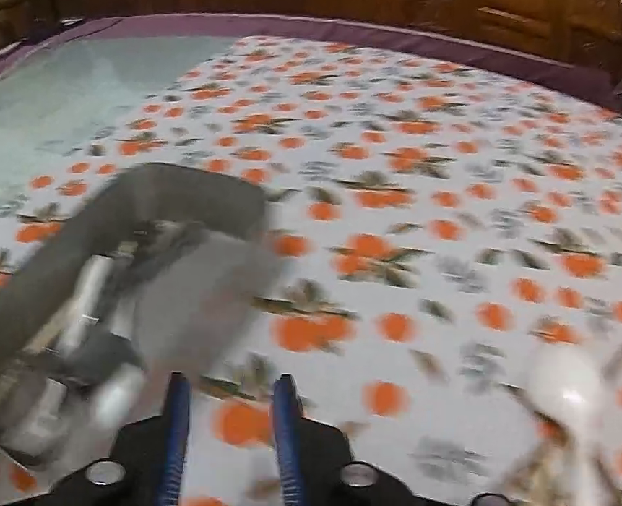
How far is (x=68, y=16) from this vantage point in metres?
1.58

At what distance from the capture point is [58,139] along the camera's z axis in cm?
46.7

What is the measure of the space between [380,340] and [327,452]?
17.5 cm

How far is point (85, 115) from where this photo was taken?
0.51 meters

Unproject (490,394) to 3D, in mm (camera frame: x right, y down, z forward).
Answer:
(104, 77, 230)

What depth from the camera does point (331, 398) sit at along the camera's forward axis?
22.9 centimetres

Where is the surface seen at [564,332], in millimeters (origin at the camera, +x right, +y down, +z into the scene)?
(172, 49, 260)

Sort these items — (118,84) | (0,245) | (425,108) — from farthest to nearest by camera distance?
(118,84)
(425,108)
(0,245)

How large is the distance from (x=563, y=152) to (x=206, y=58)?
1.670ft

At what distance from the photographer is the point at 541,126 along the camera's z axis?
0.47 meters

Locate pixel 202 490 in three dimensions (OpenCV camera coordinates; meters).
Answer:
(-0.049, 0.115, 0.189)

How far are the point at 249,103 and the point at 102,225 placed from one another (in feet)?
0.88

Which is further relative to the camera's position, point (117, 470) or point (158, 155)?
point (158, 155)

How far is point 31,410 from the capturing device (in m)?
0.21

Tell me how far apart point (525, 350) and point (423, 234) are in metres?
0.12

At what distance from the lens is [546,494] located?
0.18 meters

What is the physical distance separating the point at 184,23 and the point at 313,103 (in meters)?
1.01

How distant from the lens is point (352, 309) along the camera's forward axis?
0.28 metres

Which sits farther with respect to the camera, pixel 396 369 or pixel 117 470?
pixel 396 369

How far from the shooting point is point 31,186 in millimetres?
382

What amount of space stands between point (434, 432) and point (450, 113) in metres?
0.38

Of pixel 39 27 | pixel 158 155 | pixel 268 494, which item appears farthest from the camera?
pixel 39 27

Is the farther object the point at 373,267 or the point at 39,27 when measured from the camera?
the point at 39,27
